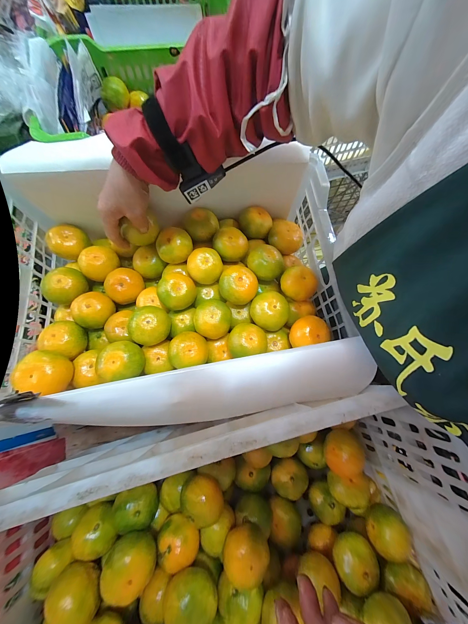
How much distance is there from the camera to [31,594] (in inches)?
13.26

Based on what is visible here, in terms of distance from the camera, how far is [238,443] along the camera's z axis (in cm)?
20.3

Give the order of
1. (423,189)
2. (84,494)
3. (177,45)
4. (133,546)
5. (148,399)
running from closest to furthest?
(423,189) < (84,494) < (148,399) < (133,546) < (177,45)

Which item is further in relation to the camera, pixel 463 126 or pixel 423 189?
pixel 423 189

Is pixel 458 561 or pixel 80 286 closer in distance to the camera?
pixel 458 561

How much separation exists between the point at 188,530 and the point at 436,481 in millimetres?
348

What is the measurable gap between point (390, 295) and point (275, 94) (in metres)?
0.22

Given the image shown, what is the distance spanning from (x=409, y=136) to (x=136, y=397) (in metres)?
0.33

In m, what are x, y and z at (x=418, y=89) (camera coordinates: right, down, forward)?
(0.117, -0.142, 0.134)

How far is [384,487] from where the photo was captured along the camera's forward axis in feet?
1.29

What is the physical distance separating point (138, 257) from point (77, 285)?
11.3 centimetres

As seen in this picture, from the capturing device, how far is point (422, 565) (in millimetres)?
342

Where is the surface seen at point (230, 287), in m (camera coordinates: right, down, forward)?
(-0.006, -0.042, 0.371)

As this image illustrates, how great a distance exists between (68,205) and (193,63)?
0.32 metres

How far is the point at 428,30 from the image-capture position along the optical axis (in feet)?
0.38

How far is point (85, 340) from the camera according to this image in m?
0.39

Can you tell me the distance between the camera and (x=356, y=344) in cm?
26.7

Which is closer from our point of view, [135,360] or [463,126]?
[463,126]

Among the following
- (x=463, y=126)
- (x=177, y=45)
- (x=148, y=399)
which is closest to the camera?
(x=463, y=126)

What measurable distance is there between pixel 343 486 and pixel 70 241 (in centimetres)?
65.4

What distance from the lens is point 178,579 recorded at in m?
0.32

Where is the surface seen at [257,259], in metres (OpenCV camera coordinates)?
(0.043, -0.095, 0.392)

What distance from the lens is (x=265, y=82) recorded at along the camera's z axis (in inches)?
8.69
